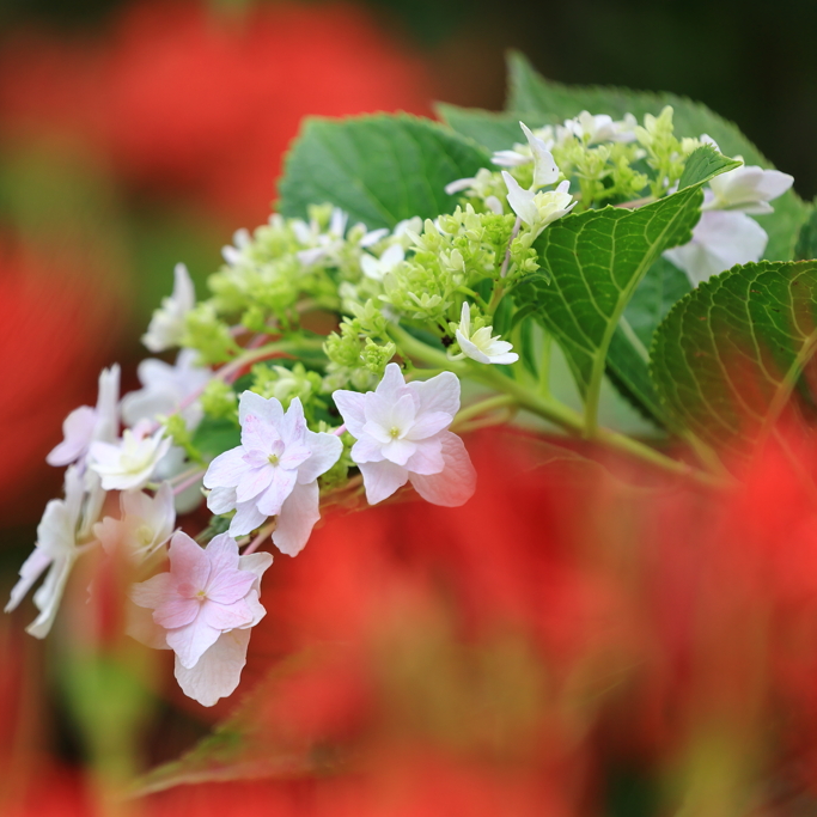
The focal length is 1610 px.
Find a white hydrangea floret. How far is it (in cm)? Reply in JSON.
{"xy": [56, 548], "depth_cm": 33.3}
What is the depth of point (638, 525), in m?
0.383
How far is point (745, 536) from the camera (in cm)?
33.7
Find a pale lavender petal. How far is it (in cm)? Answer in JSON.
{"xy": [215, 669], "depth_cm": 30.4}
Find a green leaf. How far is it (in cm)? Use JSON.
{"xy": [652, 103], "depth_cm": 38.7}
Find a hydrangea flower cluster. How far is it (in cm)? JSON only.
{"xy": [335, 384], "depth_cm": 32.4}
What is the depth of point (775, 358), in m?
0.325
